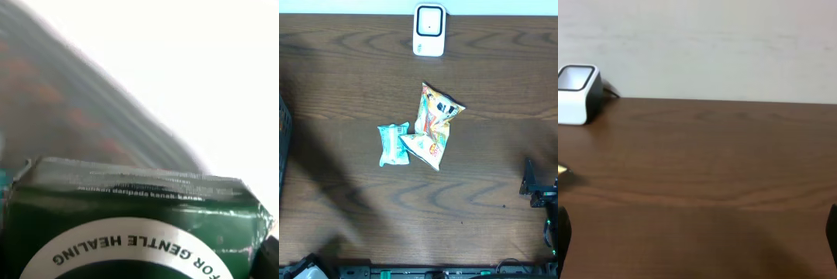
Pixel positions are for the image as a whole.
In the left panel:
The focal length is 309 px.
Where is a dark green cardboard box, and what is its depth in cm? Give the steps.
Position in the image: (136, 212)
Edges: (3, 227), (271, 227)
Size in pixels = 271 − 3 = 268 px
Physical size ≈ 6.4 cm
Depth = focal length × physical size / size in pixels = 309 × 6.4 / 268 = 7.4 cm
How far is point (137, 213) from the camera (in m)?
0.069
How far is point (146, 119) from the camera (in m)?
0.271
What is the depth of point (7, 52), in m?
0.271
